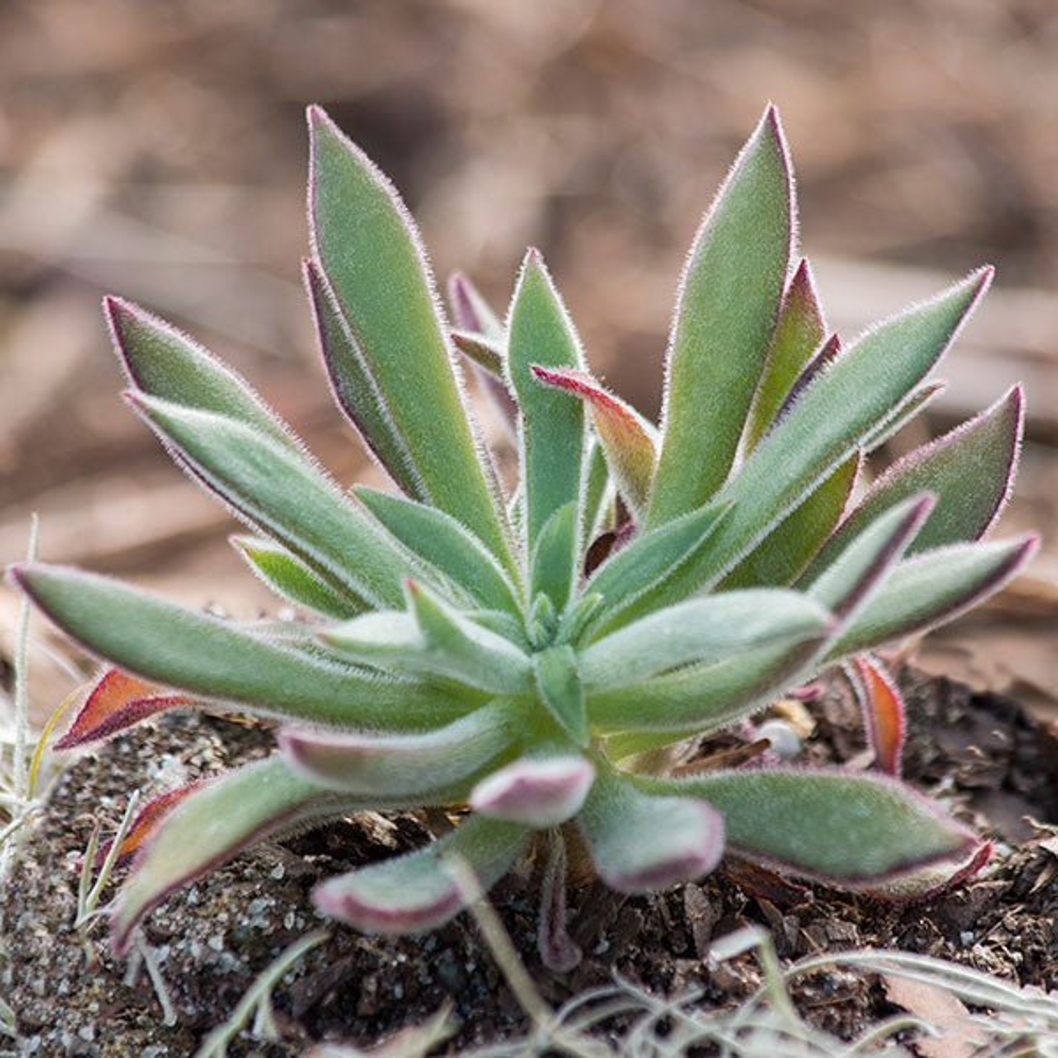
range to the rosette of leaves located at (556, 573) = 0.269 m
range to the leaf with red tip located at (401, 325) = 0.284 m
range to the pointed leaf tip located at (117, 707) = 0.272 m
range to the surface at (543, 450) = 0.285 m
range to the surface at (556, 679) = 0.252 m
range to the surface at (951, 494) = 0.276 m
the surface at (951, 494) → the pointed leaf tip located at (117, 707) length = 0.105 m
